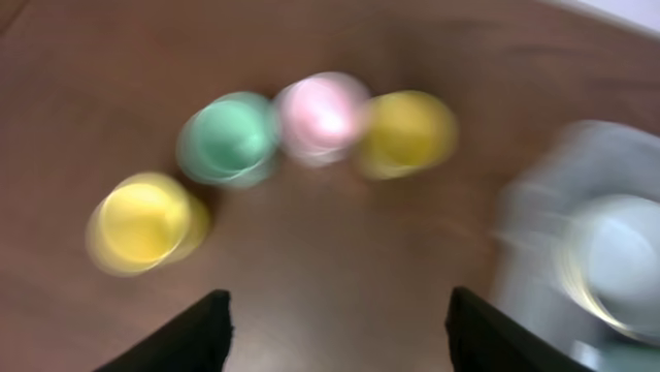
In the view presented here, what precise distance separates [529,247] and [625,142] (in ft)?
0.577

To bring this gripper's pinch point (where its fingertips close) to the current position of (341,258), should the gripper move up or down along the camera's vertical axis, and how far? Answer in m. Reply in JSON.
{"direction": "down", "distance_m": 0.045}

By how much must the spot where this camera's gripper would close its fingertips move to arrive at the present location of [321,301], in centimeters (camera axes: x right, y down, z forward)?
(-1.1, 8.8, 26.2)

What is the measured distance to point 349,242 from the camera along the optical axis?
1.212 feet

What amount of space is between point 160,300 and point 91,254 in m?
0.094

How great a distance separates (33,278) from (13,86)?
0.234 meters

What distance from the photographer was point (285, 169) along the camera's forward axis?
1.263 ft

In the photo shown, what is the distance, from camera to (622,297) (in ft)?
1.105

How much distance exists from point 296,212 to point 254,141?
93 millimetres

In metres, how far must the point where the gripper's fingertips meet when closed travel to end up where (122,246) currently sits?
0.263

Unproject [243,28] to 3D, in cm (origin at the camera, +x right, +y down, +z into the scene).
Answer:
(-11.1, -20.0, 42.1)

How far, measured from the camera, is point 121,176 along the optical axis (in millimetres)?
381

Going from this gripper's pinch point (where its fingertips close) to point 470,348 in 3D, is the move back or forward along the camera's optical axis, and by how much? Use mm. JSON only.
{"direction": "back", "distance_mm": 32}

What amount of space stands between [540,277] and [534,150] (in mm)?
145

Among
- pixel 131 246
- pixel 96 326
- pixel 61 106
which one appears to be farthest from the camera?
pixel 61 106

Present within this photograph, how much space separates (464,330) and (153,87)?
44.1cm

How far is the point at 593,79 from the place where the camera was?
411mm

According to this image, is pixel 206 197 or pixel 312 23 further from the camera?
pixel 312 23

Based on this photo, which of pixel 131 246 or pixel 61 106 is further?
pixel 61 106

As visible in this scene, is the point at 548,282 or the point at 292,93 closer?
the point at 292,93

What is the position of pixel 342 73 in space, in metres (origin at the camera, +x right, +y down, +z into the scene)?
(0.013, -0.138, 0.410)

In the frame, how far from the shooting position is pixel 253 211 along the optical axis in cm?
37.5

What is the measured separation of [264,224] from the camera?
37.2cm

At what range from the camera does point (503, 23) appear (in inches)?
16.74

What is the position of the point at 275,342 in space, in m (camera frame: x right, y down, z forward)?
(-0.059, 0.163, 0.348)

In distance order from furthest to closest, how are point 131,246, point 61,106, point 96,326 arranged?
point 61,106, point 96,326, point 131,246

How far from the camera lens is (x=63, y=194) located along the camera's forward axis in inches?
14.84
